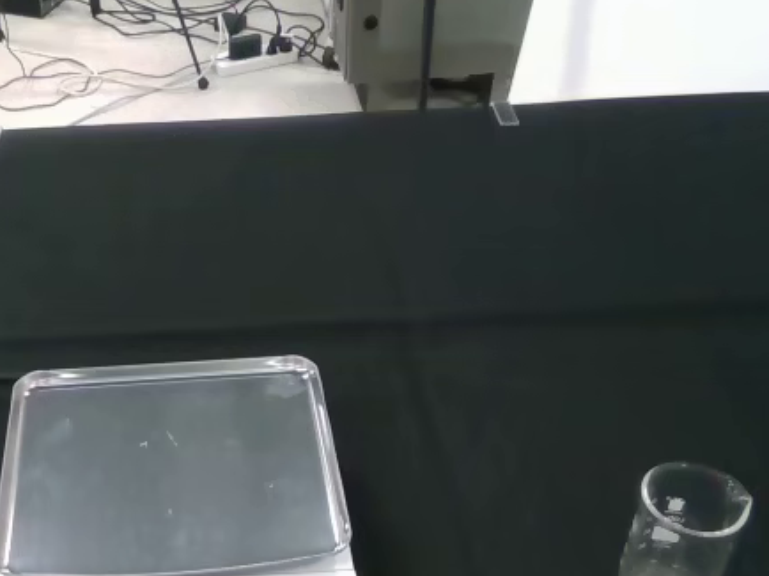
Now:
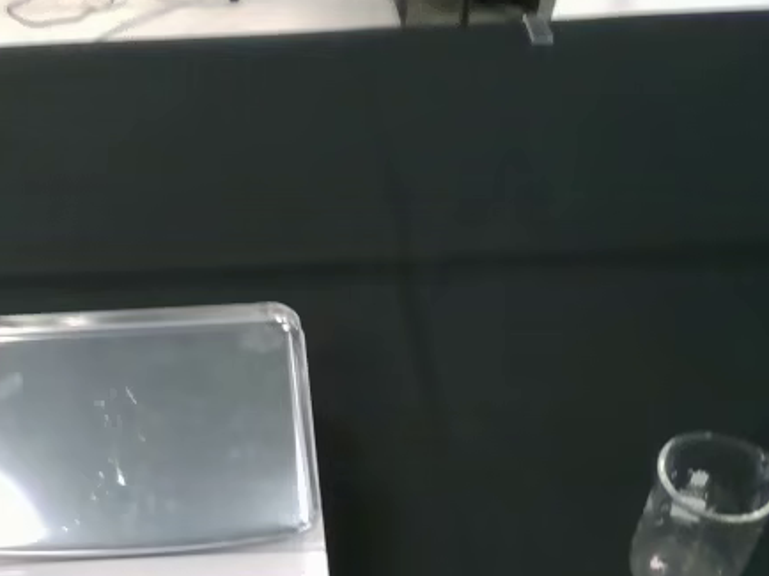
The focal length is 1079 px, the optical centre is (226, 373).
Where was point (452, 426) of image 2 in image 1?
[453, 466]
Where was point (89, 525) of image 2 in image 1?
[144, 551]
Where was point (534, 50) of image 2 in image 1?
[503, 134]
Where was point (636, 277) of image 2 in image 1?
[608, 333]
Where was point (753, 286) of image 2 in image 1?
[712, 340]
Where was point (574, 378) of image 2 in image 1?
[559, 422]
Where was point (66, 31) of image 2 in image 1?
[42, 115]
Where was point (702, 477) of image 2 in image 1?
[678, 503]
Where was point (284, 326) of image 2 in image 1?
[304, 375]
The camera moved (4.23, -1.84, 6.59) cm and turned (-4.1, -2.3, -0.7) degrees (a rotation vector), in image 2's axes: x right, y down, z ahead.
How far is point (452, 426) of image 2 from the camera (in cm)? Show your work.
Match in image 1: (453, 466)
Lens distortion: small
Corrected for the turn = (453, 466) rotated by (4.1, 2.3, 0.7) degrees = (497, 392)
Disparity in x = 497 - 452 = 45 px
Pixels from centre = 497 - 226 = 271 px
Depth = (focal length * move right - pixels from centre * move ahead) / disparity = (1079 * 4.23 - 271 * 6.59) / 45 = (4564.17 - 1785.89) / 45 = 2778.28 / 45 = 61.7 cm
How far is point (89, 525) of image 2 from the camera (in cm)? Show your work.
Match in image 1: (144, 551)
Lens distortion: small
Corrected for the turn = (144, 551) rotated by (4.1, 2.3, 0.7) degrees = (186, 471)
Disparity in x = 186 - 89 = 97 px
Pixels from centre = 186 - 226 = -40 px
Depth = (focal length * move right - pixels from centre * move ahead) / disparity = (1079 * 4.23 - (-40) * 6.59) / 97 = (4564.17 - (-263.6)) / 97 = 4827.77 / 97 = 49.8 cm
